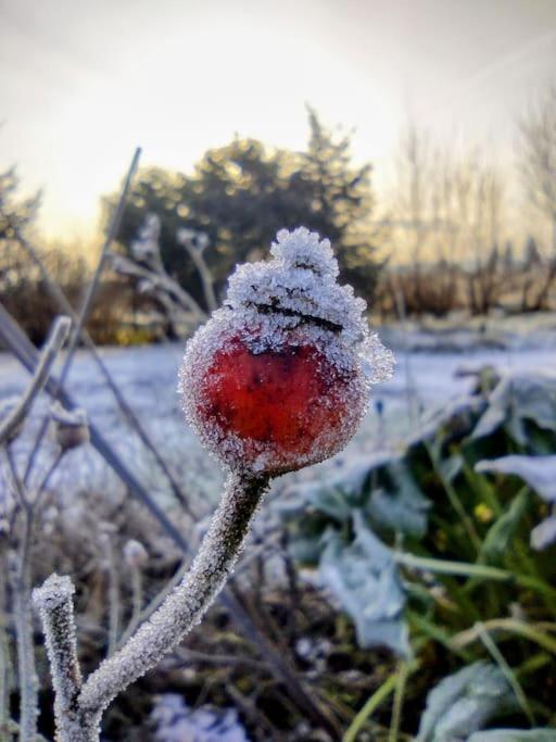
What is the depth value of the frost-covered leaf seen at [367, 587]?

15.6 inches

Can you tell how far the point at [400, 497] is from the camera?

17.9 inches

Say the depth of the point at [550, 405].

17.3 inches

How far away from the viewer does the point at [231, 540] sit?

5.6 inches

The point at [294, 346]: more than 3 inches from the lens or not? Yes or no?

yes

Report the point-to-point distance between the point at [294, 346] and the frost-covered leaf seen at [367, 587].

10.8 inches

